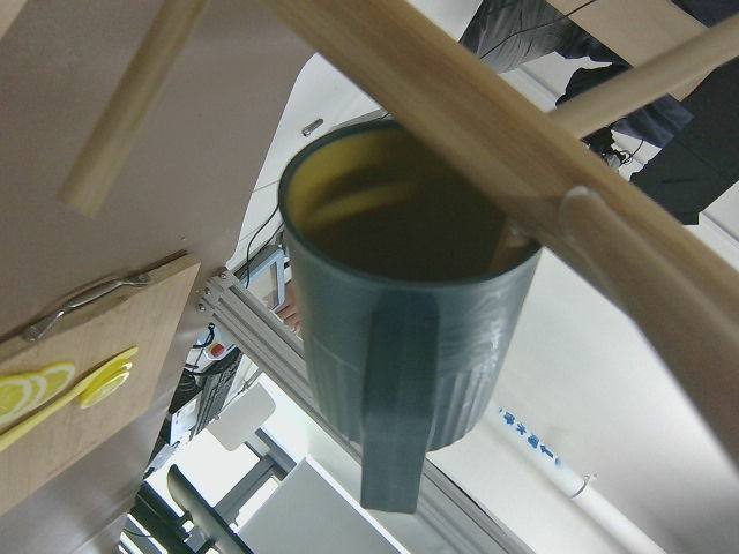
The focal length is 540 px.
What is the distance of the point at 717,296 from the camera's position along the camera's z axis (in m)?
0.121

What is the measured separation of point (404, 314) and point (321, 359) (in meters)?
0.037

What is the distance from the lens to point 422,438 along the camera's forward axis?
14.2 cm

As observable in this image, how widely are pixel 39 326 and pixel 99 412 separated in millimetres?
240

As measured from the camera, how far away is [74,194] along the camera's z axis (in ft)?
0.444

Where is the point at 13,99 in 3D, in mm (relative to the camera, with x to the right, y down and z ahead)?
(-184, -93, 276)

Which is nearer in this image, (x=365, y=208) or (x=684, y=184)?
(x=365, y=208)

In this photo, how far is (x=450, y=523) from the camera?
0.564m

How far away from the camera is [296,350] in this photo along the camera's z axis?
62.7cm

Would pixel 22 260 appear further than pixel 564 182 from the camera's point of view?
Yes

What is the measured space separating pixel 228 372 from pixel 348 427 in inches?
48.20

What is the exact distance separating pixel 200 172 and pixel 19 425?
283 mm

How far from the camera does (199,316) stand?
0.693m

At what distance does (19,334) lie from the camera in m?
0.424

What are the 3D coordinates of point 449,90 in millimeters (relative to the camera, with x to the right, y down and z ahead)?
(20, -48, 137)

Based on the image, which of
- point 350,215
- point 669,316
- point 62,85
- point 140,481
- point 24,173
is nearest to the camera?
point 669,316

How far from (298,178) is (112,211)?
29.4 centimetres

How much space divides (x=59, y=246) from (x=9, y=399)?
141 millimetres

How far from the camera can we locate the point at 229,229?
59.3cm

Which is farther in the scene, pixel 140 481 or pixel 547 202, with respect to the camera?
pixel 140 481

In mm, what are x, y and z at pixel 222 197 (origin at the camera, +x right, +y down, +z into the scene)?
(-146, -81, 530)

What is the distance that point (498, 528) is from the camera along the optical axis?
0.575m

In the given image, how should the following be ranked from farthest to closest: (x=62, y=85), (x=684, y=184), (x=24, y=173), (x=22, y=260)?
(x=684, y=184)
(x=22, y=260)
(x=24, y=173)
(x=62, y=85)
